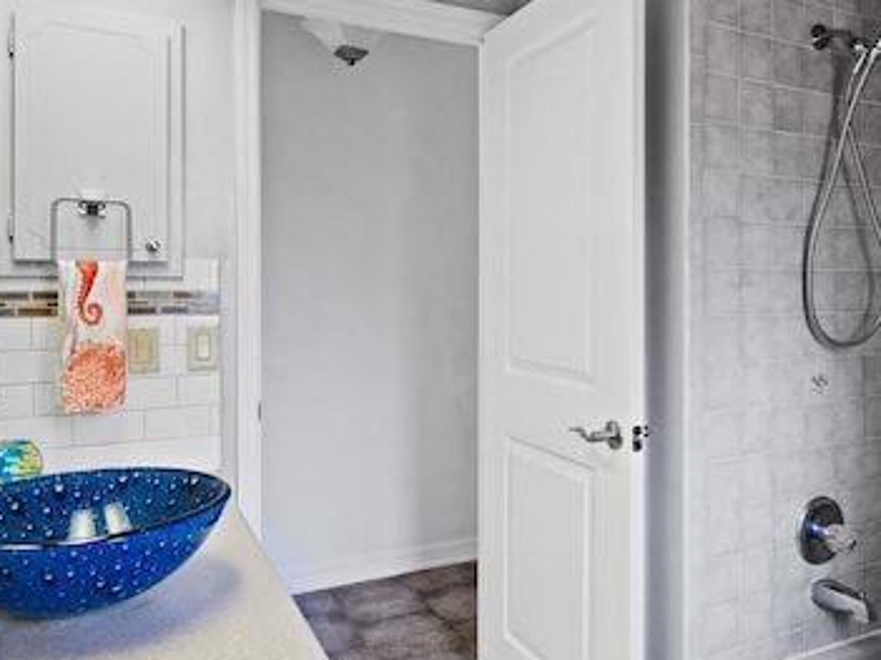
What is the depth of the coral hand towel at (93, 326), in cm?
171.2
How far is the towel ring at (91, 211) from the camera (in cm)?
176.8
